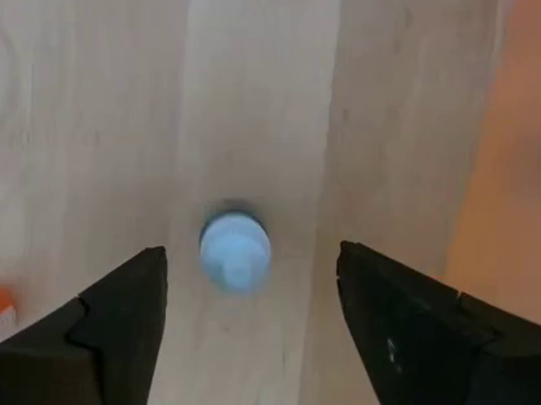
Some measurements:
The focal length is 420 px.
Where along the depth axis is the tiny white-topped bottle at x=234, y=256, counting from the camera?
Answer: 3.8 in
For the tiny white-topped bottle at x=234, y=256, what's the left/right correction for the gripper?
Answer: 0.2 in left
